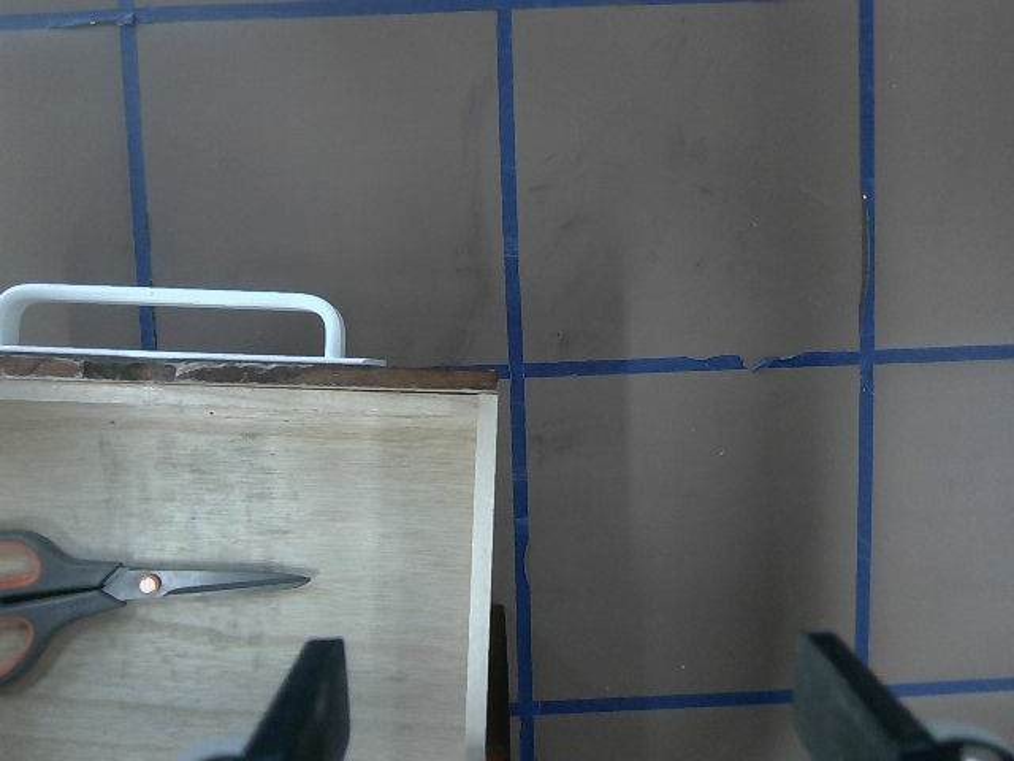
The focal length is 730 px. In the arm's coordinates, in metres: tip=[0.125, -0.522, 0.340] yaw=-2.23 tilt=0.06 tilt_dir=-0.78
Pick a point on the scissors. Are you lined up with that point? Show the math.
Scissors: pixel (51, 587)
Spot straight below the gripper: (526, 447)
Gap right in the image ≈ -0.239 m
Gap up in the image ≈ -0.046 m
Image right, in the arm's axes = (cos(yaw), sin(yaw)) = (cos(-2.23), sin(-2.23)) = (-0.612, -0.790)
Image up, in the arm's axes = (-sin(yaw), cos(yaw)) = (0.790, -0.612)
Move = gap right * image right + gap up * image up = -0.239 * (-0.612, -0.790) + (-0.046) * (0.790, -0.612) = (0.110, 0.217) m
Goal = tip + move = (0.125, -0.522) + (0.110, 0.217) = (0.235, -0.305) m
Distance to move = sqrt(0.110^2 + 0.217^2) = 0.243 m
Lined up (within 0.02 m)? 0.243 >= 0.02, so no
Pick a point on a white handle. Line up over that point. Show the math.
White handle: pixel (16, 300)
Spot straight below the gripper: (526, 447)
Gap right in the image ≈ -0.244 m
Gap up in the image ≈ 0.094 m
Image right, in the arm's axes = (cos(yaw), sin(yaw)) = (cos(-2.23), sin(-2.23)) = (-0.612, -0.790)
Image up, in the arm's axes = (-sin(yaw), cos(yaw)) = (0.790, -0.612)
Move = gap right * image right + gap up * image up = -0.244 * (-0.612, -0.790) + 0.094 * (0.790, -0.612) = (0.224, 0.135) m
Goal = tip + move = (0.125, -0.522) + (0.224, 0.135) = (0.349, -0.387) m
Distance to move = sqrt(0.224^2 + 0.135^2) = 0.262 m
Lined up to begin with (within 0.02 m)? 0.262 >= 0.02, so no
